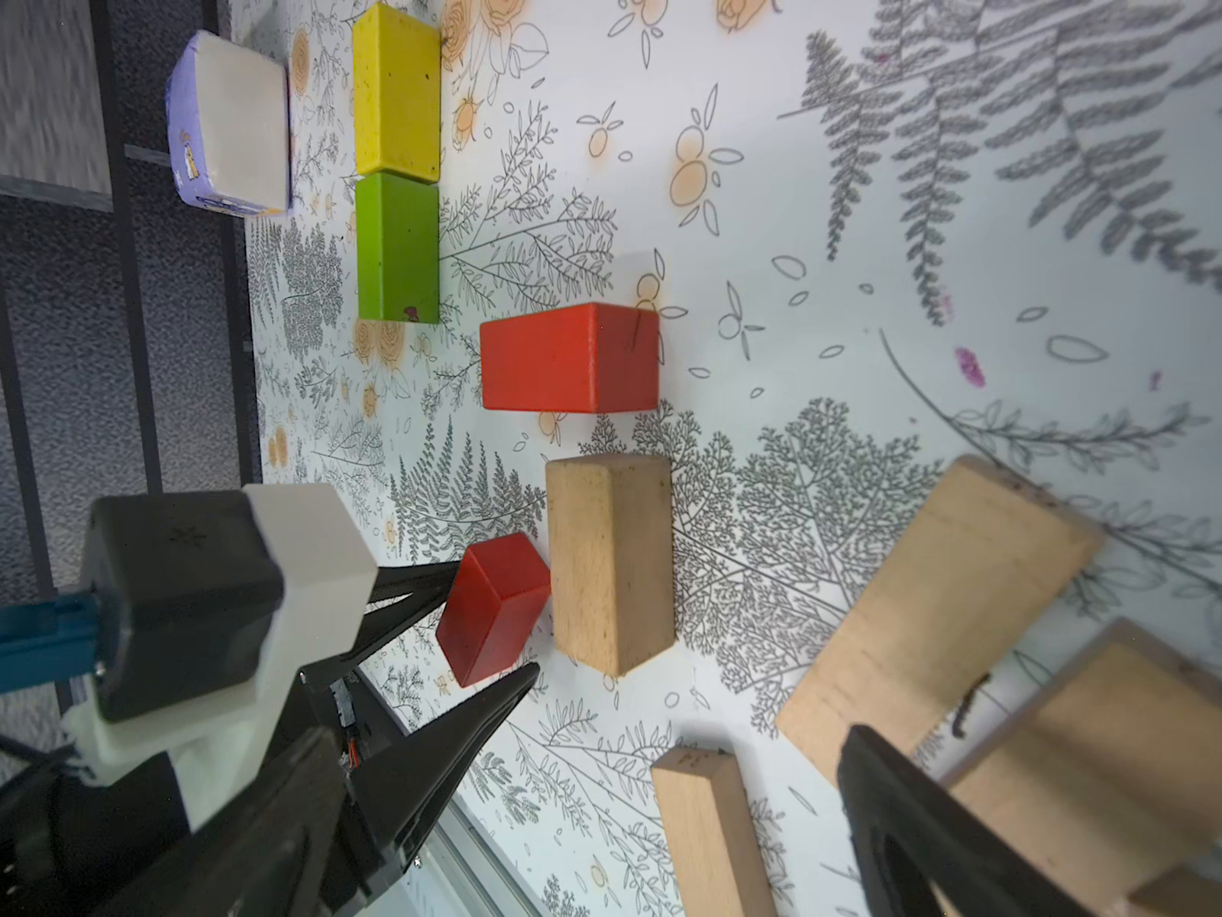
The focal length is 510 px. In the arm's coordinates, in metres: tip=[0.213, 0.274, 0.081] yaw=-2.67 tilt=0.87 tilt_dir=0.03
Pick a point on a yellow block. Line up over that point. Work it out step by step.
Yellow block: pixel (394, 46)
Spot straight below the gripper: (775, 632)
Offset right in the image ≈ -0.171 m
Offset up in the image ≈ 0.201 m
Image right, in the arm's axes = (cos(yaw), sin(yaw)) = (cos(-2.67), sin(-2.67)) = (-0.891, -0.454)
Image up, in the arm's axes = (-sin(yaw), cos(yaw)) = (0.454, -0.891)
Move = offset right · image right + offset up · image up = -0.171 · (-0.891, -0.454) + 0.201 · (0.454, -0.891) = (0.244, -0.101) m
Target = tip + move = (0.213, 0.274) + (0.244, -0.101) = (0.457, 0.173) m
Distance to move = √(0.244² + (-0.101)²) = 0.264 m
Lined up already (within 0.02 m)? 0.264 ≥ 0.02, so no
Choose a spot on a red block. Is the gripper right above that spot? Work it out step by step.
Red block: pixel (572, 358)
Spot straight below the gripper: (775, 632)
Offset right in the image ≈ -0.050 m
Offset up in the image ≈ 0.071 m
Image right, in the arm's axes = (cos(yaw), sin(yaw)) = (cos(-2.67), sin(-2.67)) = (-0.891, -0.454)
Image up, in the arm's axes = (-sin(yaw), cos(yaw)) = (0.454, -0.891)
Move = offset right · image right + offset up · image up = -0.050 · (-0.891, -0.454) + 0.071 · (0.454, -0.891) = (0.077, -0.041) m
Target = tip + move = (0.213, 0.274) + (0.077, -0.041) = (0.290, 0.233) m
Distance to move = √(0.077² + (-0.041)²) = 0.087 m
Lined up (within 0.02 m)? 0.087 ≥ 0.02, so no
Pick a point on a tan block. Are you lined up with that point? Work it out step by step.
Tan block: pixel (608, 491)
Spot straight below the gripper: (775, 632)
Offset right in the image ≈ -0.037 m
Offset up in the image ≈ 0.036 m
Image right, in the arm's axes = (cos(yaw), sin(yaw)) = (cos(-2.67), sin(-2.67)) = (-0.891, -0.454)
Image up, in the arm's axes = (-sin(yaw), cos(yaw)) = (0.454, -0.891)
Move = offset right · image right + offset up · image up = -0.037 · (-0.891, -0.454) + 0.036 · (0.454, -0.891) = (0.049, -0.015) m
Target = tip + move = (0.213, 0.274) + (0.049, -0.015) = (0.262, 0.259) m
Distance to move = √(0.049² + (-0.015)²) = 0.051 m
Lined up (within 0.02 m)? 0.051 ≥ 0.02, so no
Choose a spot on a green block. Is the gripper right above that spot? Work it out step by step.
Green block: pixel (394, 202)
Spot straight below the gripper: (775, 632)
Offset right in the image ≈ -0.179 m
Offset up in the image ≈ 0.142 m
Image right, in the arm's axes = (cos(yaw), sin(yaw)) = (cos(-2.67), sin(-2.67)) = (-0.891, -0.454)
Image up, in the arm's axes = (-sin(yaw), cos(yaw)) = (0.454, -0.891)
Move = offset right · image right + offset up · image up = -0.179 · (-0.891, -0.454) + 0.142 · (0.454, -0.891) = (0.224, -0.045) m
Target = tip + move = (0.213, 0.274) + (0.224, -0.045) = (0.437, 0.229) m
Distance to move = √(0.224² + (-0.045)²) = 0.228 m
Lined up (within 0.02 m)? 0.228 ≥ 0.02, so no
